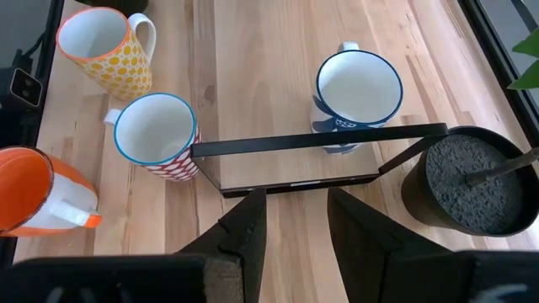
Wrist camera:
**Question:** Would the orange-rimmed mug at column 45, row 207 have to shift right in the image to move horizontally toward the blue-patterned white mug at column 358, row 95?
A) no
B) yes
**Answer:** B

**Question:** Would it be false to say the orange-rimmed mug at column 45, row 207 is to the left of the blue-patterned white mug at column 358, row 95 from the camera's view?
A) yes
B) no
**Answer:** B

